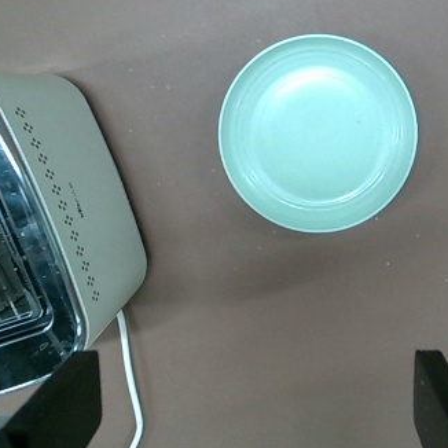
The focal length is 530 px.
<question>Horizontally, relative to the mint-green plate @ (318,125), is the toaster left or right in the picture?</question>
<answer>Left</answer>
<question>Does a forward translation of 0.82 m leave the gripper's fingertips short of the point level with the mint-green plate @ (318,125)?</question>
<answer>No</answer>
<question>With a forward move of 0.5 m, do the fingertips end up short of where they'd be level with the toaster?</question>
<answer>No</answer>
